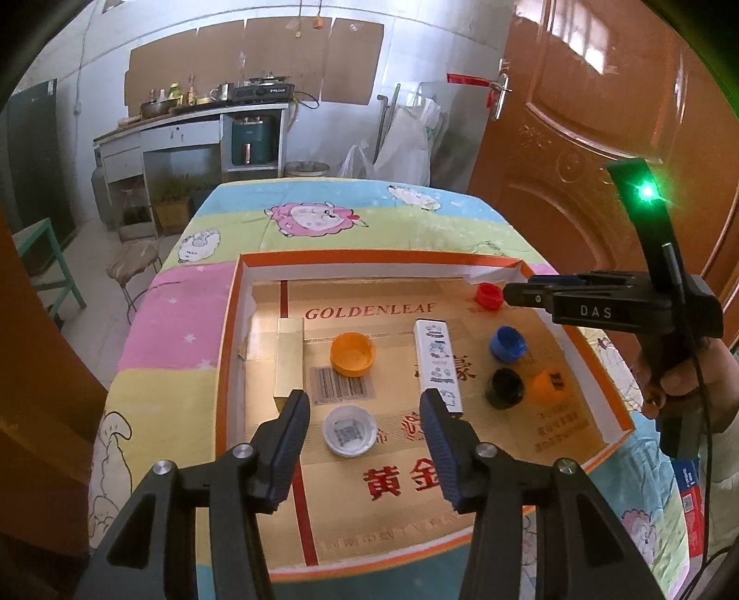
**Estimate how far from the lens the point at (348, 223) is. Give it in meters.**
Maybe 0.350 m.

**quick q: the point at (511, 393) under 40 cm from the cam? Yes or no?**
Yes.

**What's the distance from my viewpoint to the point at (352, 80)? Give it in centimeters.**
Maybe 134.3 cm.

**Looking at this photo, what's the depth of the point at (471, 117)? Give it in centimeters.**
It's 114.1 cm away.

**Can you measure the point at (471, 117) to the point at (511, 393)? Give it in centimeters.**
I'd say 156.1 cm.

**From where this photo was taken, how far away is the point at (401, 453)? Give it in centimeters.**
About 15.6 cm from the camera.

